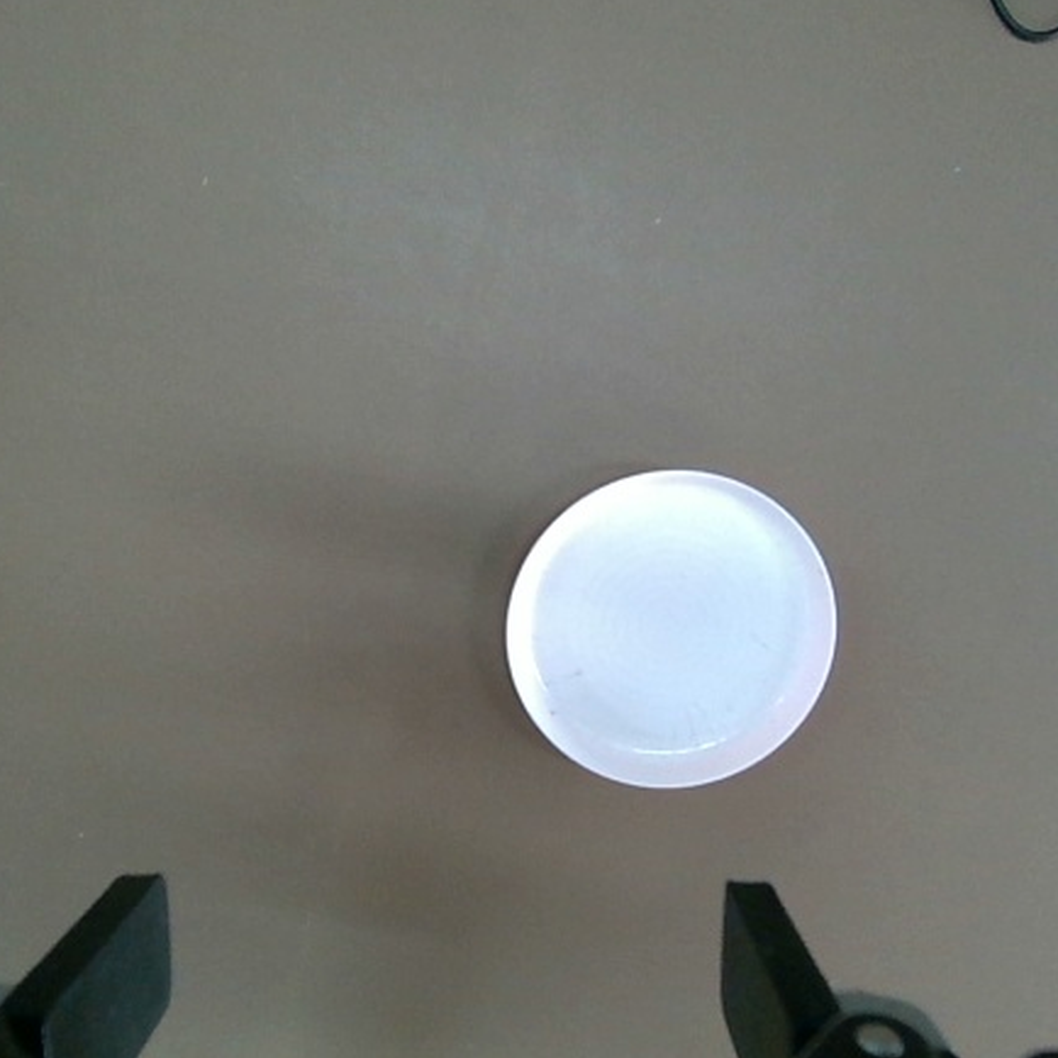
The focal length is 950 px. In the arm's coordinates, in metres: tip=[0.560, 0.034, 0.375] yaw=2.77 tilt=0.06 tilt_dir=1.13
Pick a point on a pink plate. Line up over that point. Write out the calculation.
Pink plate: pixel (674, 622)
Going straight down, the gripper lands at: (495, 546)
Gap right in the image ≈ 0.101 m
Gap up in the image ≈ -0.045 m
Image right, in the arm's axes = (cos(yaw), sin(yaw)) = (cos(2.77), sin(2.77)) = (-0.932, 0.363)
Image up, in the arm's axes = (-sin(yaw), cos(yaw)) = (-0.363, -0.932)
Move = gap right * image right + gap up * image up = 0.101 * (-0.932, 0.363) + (-0.045) * (-0.363, -0.932) = (-0.078, 0.079) m
Target = tip + move = (0.560, 0.034) + (-0.078, 0.079) = (0.482, 0.113) m
Distance to move = sqrt((-0.078)^2 + 0.079^2) = 0.111 m
Lined up before moving (within 0.02 m)? 0.111 >= 0.02, so no
